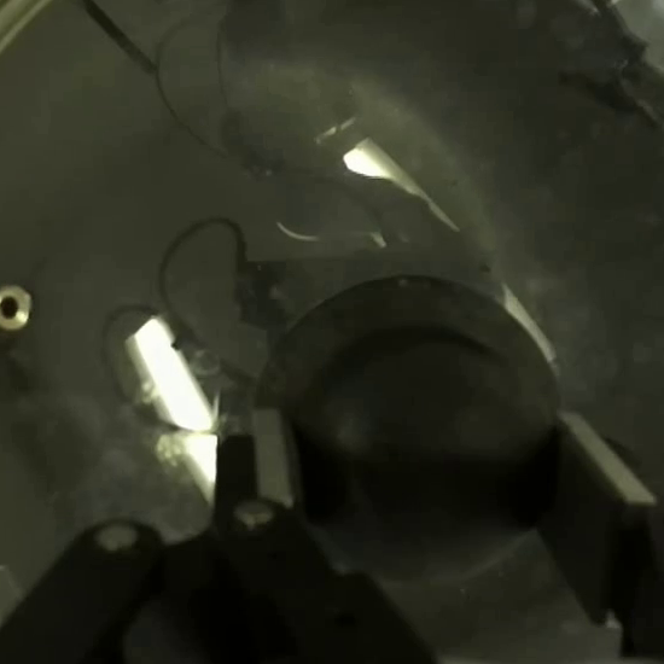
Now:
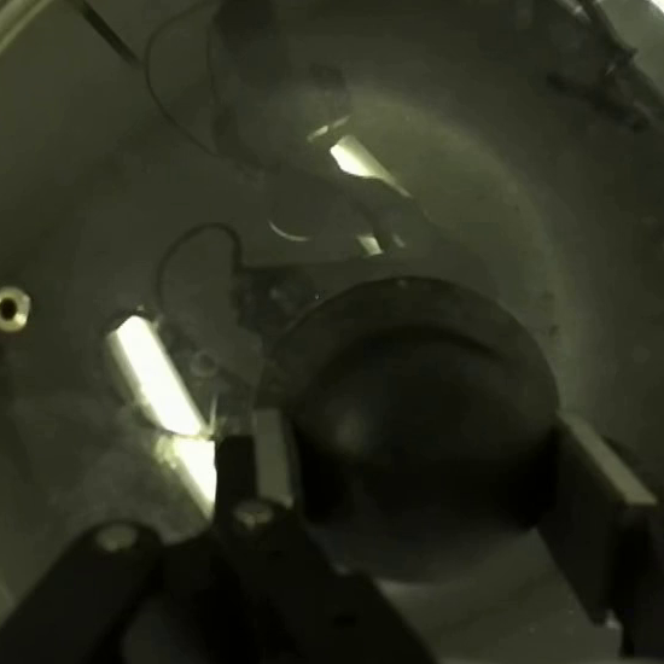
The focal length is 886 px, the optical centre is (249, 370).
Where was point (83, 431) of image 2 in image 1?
moved
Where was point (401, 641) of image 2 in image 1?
on the gripper
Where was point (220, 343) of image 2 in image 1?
moved
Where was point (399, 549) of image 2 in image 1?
moved
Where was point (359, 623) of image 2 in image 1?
on the gripper
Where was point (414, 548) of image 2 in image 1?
moved
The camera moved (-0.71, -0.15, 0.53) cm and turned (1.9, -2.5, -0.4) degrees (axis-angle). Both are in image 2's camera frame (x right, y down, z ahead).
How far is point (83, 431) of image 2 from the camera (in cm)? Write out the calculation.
Same point in image 1: it moved, so can't triangulate
Estimated depth ~ 21.2 cm
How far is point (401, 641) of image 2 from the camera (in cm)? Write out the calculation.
Same point in image 1: it moves with the camera, so can't triangulate
Estimated depth ~ 9.3 cm
